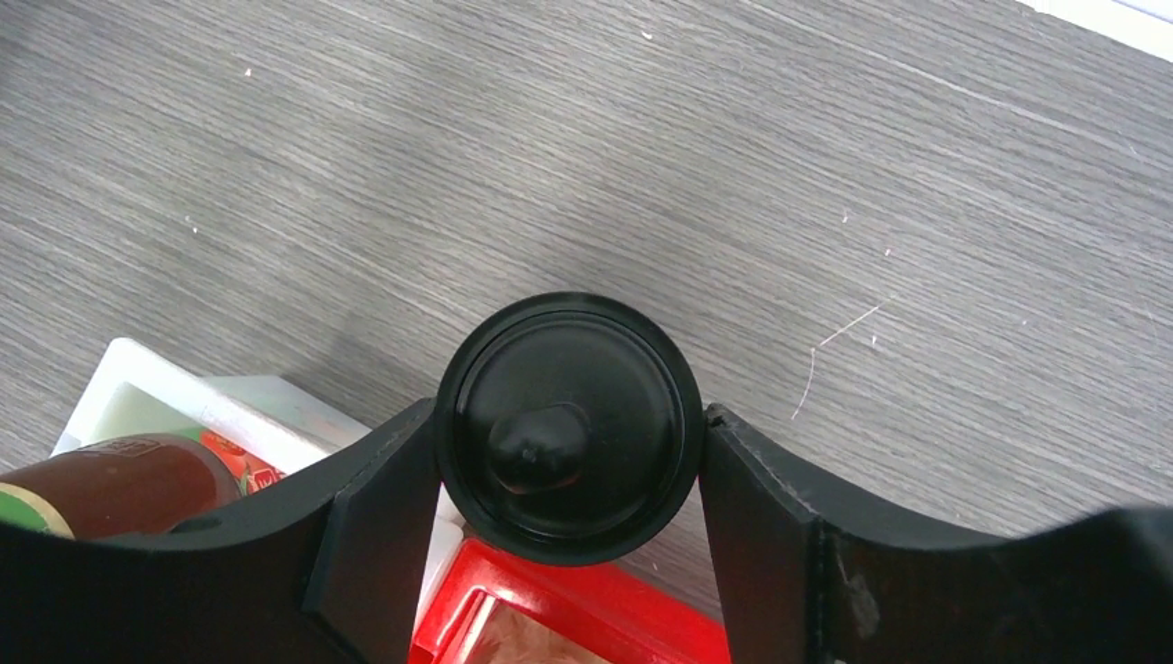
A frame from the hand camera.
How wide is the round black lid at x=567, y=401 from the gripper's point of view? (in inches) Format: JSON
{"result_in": 2.3}
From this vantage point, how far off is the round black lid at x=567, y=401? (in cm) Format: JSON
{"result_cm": 13.0}
